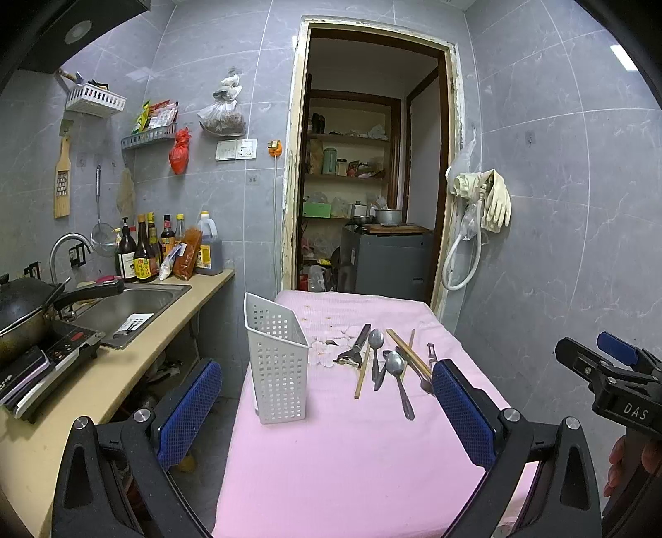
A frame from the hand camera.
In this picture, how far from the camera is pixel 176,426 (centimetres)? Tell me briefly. Looks like 6.6 centimetres.
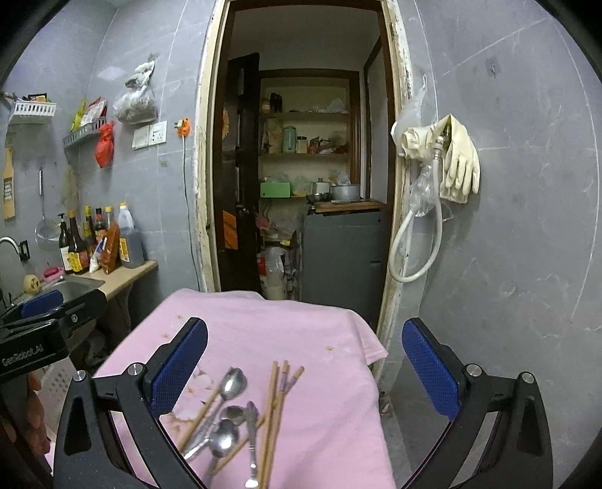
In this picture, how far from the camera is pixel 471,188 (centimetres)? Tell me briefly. Looks like 49.2 centimetres.
